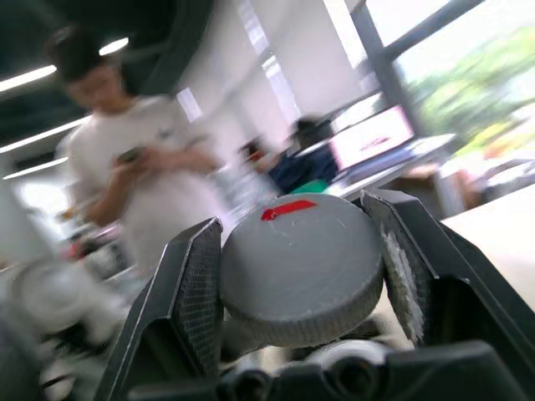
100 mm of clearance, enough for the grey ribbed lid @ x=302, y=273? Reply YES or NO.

YES

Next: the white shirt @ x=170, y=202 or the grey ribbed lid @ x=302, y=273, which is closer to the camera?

the grey ribbed lid

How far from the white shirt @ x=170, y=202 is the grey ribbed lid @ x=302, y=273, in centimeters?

100.9 cm

